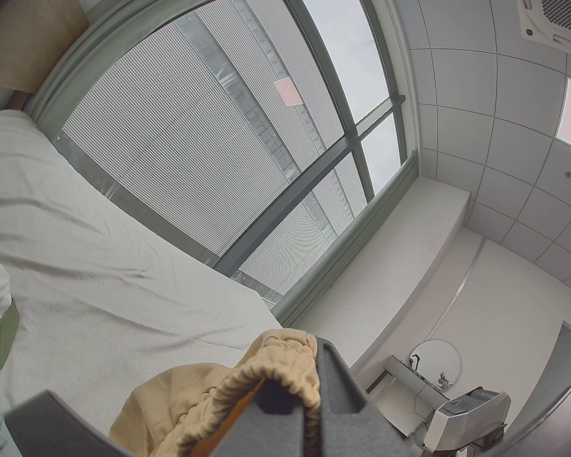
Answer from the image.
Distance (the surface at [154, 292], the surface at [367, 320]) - 1816mm
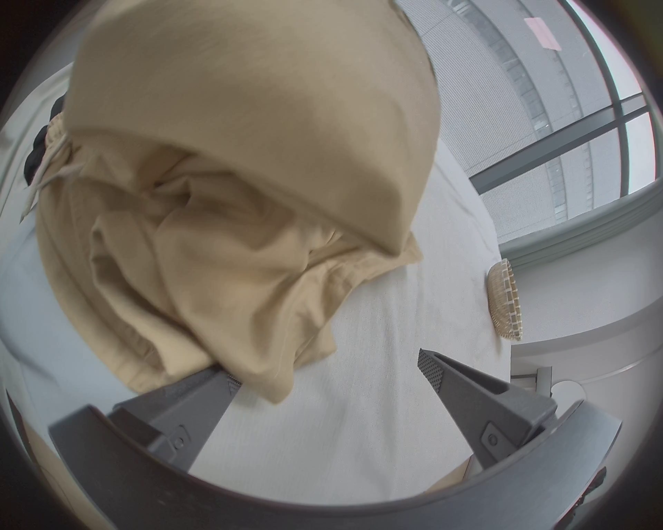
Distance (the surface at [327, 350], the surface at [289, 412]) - 54mm
